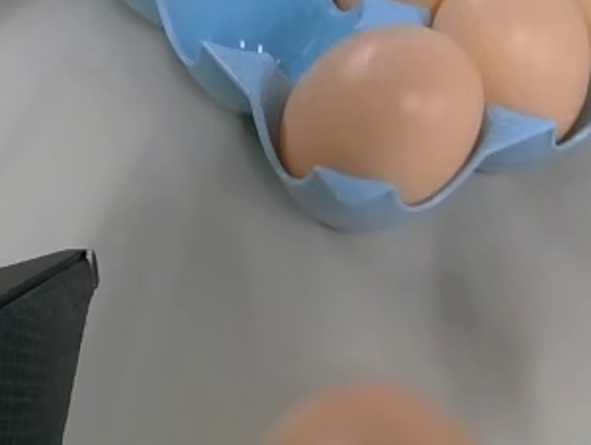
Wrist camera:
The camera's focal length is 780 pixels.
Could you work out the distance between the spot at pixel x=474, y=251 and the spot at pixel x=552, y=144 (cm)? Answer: I get 3.3 cm.
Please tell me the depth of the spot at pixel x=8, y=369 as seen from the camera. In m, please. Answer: That's 0.075 m.
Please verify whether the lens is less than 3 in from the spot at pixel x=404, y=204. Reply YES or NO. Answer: NO
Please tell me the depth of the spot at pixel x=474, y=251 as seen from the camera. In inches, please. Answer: 7.6 in.
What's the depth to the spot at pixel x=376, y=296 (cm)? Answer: 18.0 cm, roughly.
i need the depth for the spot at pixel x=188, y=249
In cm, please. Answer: Roughly 18.2 cm.
